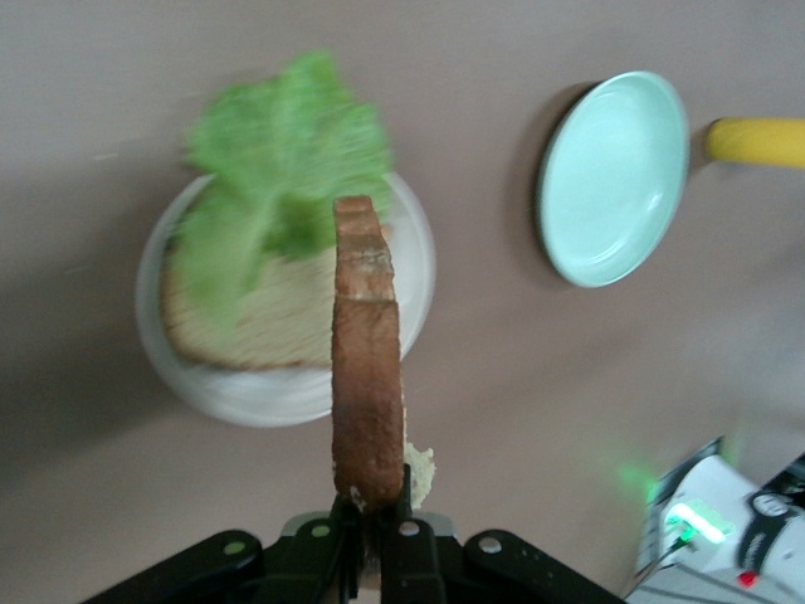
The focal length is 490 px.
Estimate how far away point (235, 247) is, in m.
0.28
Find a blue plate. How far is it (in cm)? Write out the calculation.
Position in the image: (613, 175)
Endpoints: (572, 282), (652, 73)
Apparent size = sqrt((652 - 572)^2 + (282 - 73)^2) = 224 px
Actual size ≈ 19.9 cm
Depth = focal length * actual size / apparent size = 490 * 19.9 / 224 = 43.5 cm
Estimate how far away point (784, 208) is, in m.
0.71
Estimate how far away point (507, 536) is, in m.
0.11
